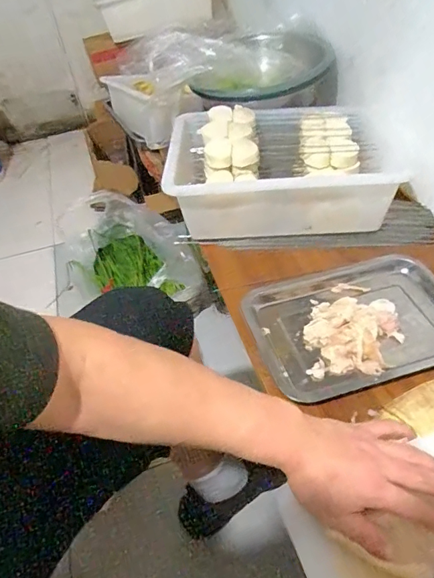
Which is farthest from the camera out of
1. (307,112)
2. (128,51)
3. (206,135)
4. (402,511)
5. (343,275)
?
(128,51)

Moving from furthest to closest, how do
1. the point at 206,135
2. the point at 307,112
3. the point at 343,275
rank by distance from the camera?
the point at 307,112, the point at 206,135, the point at 343,275

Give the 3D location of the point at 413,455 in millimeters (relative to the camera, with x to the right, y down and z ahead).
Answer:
(185, 158, 412)

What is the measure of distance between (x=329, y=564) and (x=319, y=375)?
26.0 centimetres

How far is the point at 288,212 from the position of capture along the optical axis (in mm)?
749

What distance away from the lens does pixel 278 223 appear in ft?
2.516

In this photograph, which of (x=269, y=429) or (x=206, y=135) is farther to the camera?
(x=206, y=135)

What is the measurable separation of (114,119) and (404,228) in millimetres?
823

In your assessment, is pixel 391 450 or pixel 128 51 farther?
pixel 128 51

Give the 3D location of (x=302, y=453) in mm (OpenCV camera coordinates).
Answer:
(77, 148, 393)

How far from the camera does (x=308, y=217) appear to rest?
75.0 cm

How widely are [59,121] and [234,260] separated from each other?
1329 millimetres

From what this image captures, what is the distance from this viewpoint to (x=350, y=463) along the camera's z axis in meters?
0.395

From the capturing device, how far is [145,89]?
3.442ft

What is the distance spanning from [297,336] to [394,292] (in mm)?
181

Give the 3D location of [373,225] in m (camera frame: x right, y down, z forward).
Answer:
(0.273, -0.110, 0.761)

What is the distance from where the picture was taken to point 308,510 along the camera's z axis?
385mm

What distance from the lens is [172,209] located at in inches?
47.74

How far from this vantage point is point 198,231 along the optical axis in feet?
2.588

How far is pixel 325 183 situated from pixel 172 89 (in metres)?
0.443

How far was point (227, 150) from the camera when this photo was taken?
747mm

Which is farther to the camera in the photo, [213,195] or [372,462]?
[213,195]

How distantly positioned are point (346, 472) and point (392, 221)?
1.729 ft
